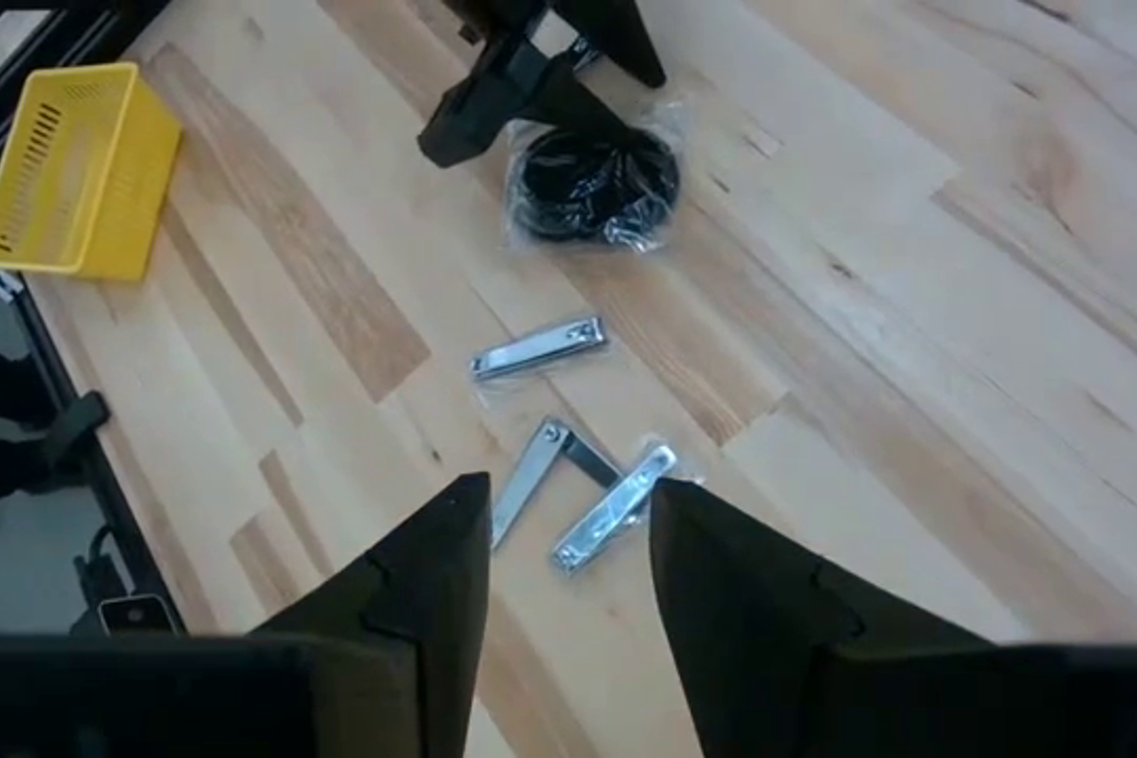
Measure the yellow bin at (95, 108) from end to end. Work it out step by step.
Physical size ≈ 15.8 cm
Opposite edges: (56, 272), (113, 63)
Apparent size = sqrt((113 - 56)^2 + (272 - 63)^2) = 217 px
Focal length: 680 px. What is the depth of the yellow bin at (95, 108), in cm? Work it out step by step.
Distance = focal length * physical size / apparent size = 680 * 15.8 / 217 = 49.5 cm
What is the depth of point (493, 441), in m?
0.378
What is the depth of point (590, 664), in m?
0.336
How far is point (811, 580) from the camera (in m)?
0.069
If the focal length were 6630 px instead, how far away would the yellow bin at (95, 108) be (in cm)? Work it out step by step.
Distance = focal length * physical size / apparent size = 6630 * 15.8 / 217 = 482.7 cm
